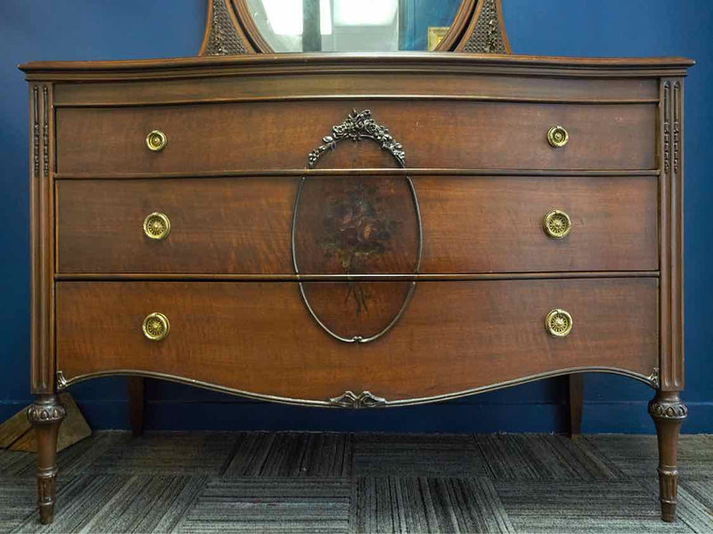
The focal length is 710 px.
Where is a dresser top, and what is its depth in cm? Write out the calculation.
Position in the image: (350, 62)
Opposite edges: (19, 68), (692, 62)
Span in pixels = √((692 - 19)² + (68 - 62)²) = 673 px
Physical span ≈ 123.5 cm
Depth = focal length × physical span / span in pixels = 710 × 123.5 / 673 = 130.3 cm
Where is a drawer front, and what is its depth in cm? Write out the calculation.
Position in the image: (445, 216)
Opposite edges: (61, 225), (654, 225)
Span in pixels = 654 - 61 = 593 px
Physical span ≈ 109.5 cm
Depth = focal length × physical span / span in pixels = 710 × 109.5 / 593 = 131.1 cm
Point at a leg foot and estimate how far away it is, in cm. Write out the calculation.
Position in the image: (46, 450)
Opposite edges: (46, 395), (46, 523)
Span in pixels = 523 - 395 = 128 px
Physical span ≈ 24.6 cm
Depth = focal length × physical span / span in pixels = 710 × 24.6 / 128 = 136.5 cm
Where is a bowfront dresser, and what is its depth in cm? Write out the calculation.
Position in the image: (358, 229)
Opposite edges: (32, 229), (679, 229)
Span in pixels = 679 - 32 = 647 px
Physical span ≈ 119.6 cm
Depth = focal length × physical span / span in pixels = 710 × 119.6 / 647 = 131.2 cm
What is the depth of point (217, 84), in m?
1.32
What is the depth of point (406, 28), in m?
1.77
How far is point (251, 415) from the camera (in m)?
1.87
